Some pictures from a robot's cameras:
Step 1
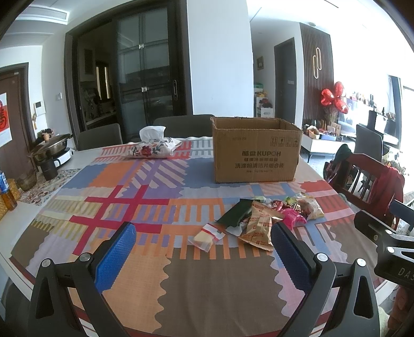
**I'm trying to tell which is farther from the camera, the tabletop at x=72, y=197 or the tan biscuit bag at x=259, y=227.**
the tabletop

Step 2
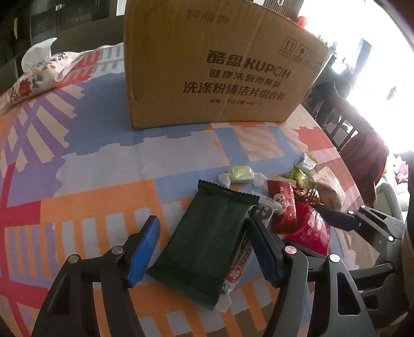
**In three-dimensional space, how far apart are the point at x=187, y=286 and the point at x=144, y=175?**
~9.9 cm

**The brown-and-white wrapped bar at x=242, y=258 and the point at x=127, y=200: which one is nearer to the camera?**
the brown-and-white wrapped bar at x=242, y=258

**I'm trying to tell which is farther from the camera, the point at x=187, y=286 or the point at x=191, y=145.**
the point at x=191, y=145

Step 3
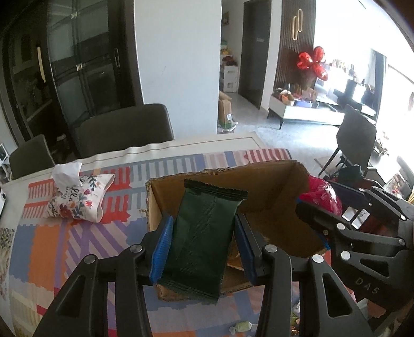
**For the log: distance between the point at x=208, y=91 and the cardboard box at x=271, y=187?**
~112.3 cm

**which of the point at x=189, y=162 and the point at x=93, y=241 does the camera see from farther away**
the point at x=189, y=162

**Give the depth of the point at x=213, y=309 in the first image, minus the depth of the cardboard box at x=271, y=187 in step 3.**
-11.0 cm

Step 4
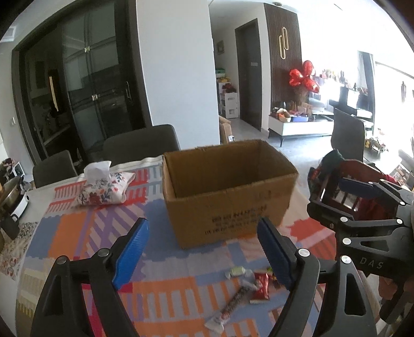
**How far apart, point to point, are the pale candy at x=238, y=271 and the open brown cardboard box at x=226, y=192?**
~15.4 cm

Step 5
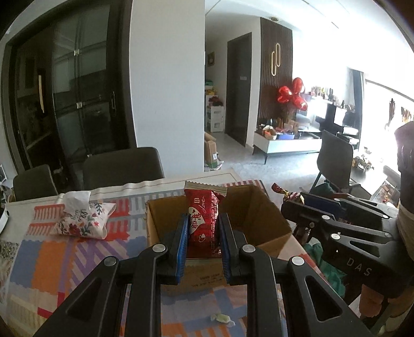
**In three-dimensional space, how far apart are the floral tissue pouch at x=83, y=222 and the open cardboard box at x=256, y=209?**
~44.8 cm

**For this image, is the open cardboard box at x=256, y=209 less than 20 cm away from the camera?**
no

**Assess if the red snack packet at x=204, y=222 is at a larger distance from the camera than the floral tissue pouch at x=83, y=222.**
no

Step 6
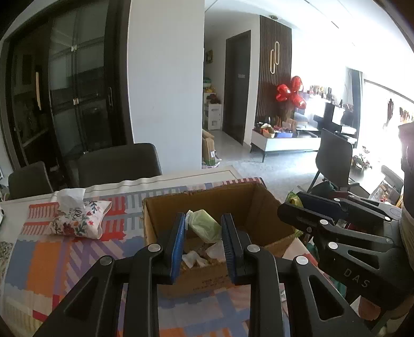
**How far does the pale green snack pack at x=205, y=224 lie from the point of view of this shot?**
~11.3 cm

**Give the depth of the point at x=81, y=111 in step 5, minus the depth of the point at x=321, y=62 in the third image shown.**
-61.0 cm

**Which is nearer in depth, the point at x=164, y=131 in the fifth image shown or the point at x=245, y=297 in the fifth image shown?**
the point at x=245, y=297 in the fifth image shown

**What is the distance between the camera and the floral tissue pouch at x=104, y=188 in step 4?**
~41.1 cm

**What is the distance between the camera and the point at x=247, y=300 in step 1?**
~16.3 cm

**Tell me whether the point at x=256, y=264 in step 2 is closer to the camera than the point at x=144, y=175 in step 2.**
yes

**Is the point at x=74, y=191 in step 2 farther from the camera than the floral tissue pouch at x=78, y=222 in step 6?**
no

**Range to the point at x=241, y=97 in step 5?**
~281.1 cm

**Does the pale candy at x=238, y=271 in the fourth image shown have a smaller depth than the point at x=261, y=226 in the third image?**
yes

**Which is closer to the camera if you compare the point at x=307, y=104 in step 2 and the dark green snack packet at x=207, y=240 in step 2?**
the dark green snack packet at x=207, y=240 in step 2

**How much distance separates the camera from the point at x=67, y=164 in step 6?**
~116.0 cm

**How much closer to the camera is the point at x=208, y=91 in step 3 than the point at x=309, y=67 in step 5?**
92.6 cm

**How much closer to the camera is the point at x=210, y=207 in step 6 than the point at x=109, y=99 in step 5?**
76.5 cm

